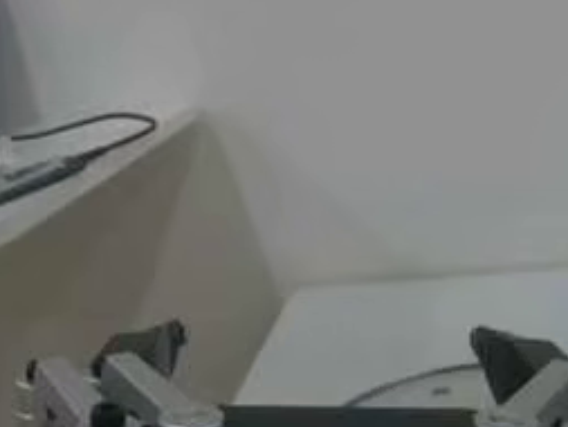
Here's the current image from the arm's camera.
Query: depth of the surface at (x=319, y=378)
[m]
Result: I'd estimate 0.601 meters.
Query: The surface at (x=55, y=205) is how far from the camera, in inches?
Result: I'd estimate 19.5 inches.
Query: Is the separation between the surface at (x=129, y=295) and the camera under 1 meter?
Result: yes
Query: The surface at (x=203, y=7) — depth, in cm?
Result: Looks like 71.6 centimeters.
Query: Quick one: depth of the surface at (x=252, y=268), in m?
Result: Estimated at 0.791 meters.
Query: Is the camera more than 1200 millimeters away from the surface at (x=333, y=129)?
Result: no
